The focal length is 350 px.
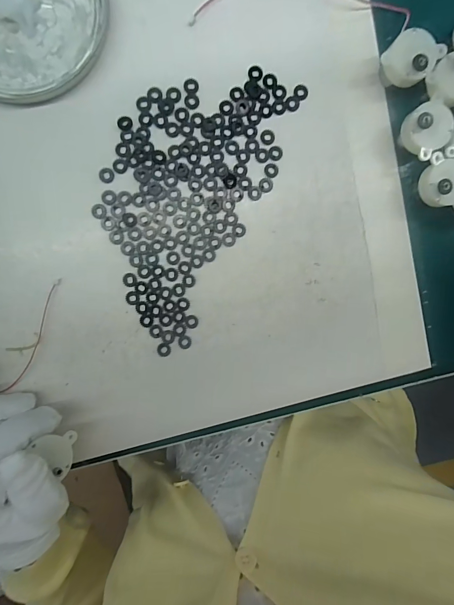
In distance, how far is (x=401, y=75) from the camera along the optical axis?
0.781 feet

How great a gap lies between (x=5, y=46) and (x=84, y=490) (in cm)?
51.0

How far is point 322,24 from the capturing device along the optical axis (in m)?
0.248

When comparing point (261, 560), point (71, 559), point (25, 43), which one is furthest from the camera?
point (71, 559)

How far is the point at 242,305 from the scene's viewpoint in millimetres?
269

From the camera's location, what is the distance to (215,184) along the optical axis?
0.256 m

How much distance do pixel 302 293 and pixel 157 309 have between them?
0.113 metres

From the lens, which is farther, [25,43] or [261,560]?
[25,43]

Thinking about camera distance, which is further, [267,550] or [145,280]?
[145,280]

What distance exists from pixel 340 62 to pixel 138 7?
14.7 cm

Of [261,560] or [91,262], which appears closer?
[261,560]

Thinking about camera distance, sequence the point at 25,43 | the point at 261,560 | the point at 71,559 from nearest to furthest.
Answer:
the point at 261,560
the point at 25,43
the point at 71,559

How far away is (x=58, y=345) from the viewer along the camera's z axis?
25.9cm

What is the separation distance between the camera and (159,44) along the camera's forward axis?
0.797 feet

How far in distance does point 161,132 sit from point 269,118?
0.261ft

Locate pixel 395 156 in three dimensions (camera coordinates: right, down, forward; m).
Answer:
(0.130, -0.113, 0.267)

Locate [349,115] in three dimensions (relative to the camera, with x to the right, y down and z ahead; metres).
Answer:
(0.092, -0.140, 0.260)

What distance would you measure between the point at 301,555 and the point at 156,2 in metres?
0.370

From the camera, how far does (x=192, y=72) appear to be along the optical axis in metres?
0.247

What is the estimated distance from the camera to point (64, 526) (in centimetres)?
28.7

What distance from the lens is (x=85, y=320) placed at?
26.0cm

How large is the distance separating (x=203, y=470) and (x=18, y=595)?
173 millimetres

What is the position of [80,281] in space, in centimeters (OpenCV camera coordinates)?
(-10.8, -1.6, 25.5)
